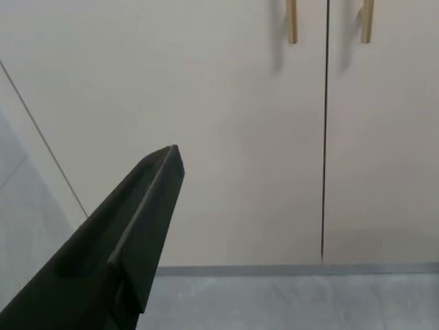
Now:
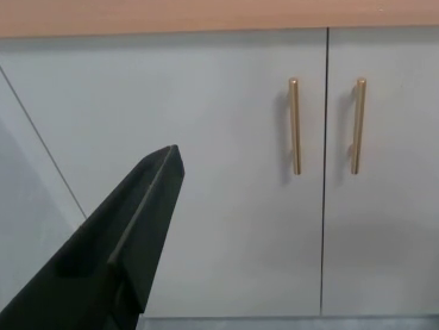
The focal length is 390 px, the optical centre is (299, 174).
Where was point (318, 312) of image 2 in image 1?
[320, 261]
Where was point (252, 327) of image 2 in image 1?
[244, 282]
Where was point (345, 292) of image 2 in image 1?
[351, 231]
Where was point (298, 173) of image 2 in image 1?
[294, 42]
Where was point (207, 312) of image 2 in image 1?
[191, 259]
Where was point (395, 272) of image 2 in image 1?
[410, 203]
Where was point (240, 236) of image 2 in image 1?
[226, 150]
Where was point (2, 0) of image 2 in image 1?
out of view
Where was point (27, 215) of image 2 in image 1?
out of view
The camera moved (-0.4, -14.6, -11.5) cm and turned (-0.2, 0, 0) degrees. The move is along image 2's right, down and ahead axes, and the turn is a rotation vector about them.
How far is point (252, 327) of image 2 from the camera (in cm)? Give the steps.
In image 1: (244, 282)
Lens distortion: small
Corrected for the turn = (244, 282) rotated by (0.2, 0, 0) degrees = (244, 281)
Disparity in y = 281 - 327 = -46 px
Pixels from centre = 281 - 174 = 107 px
Depth = (focal length · move down - pixels from centre · move ahead) / disparity = (390 · (-14.6) - 107 · (-11.5)) / (-46) = (-5694 - (-1230.5)) / (-46) = -4463.5 / (-46) = 97.0 cm
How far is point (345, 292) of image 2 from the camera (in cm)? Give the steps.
In image 1: (351, 231)
Lens distortion: small
Corrected for the turn = (351, 231) rotated by (0.2, 0, 0) degrees = (351, 230)
Disparity in y = 230 - 292 = -62 px
Pixels from centre = 230 - 174 = 56 px
Depth = (focal length · move down - pixels from centre · move ahead) / disparity = (390 · (-14.6) - 56 · (-11.5)) / (-62) = (-5694 - (-644)) / (-62) = -5050 / (-62) = 81.5 cm
